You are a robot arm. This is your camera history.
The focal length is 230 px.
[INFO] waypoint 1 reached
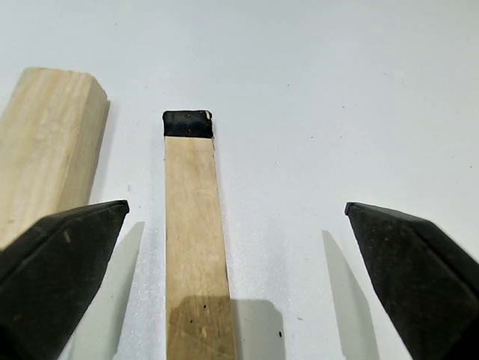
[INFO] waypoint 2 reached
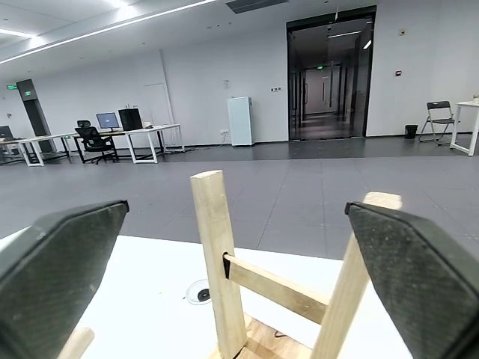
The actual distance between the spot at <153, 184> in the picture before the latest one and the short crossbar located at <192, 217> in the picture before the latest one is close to forty-one millimetres.
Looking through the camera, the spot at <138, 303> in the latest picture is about three hundred seventy-nine millimetres away.
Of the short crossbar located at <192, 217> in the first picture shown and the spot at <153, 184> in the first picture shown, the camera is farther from the spot at <153, 184> in the first picture shown.
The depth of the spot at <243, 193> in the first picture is one hundred thirty-nine millimetres.
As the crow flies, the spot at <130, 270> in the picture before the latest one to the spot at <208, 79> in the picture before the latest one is one hundred forty-three millimetres.
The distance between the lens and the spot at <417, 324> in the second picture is seventy-five millimetres.
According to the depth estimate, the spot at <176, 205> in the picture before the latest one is one hundred twenty-two millimetres from the camera.
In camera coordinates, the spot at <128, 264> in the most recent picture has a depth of four hundred seventy-nine millimetres.
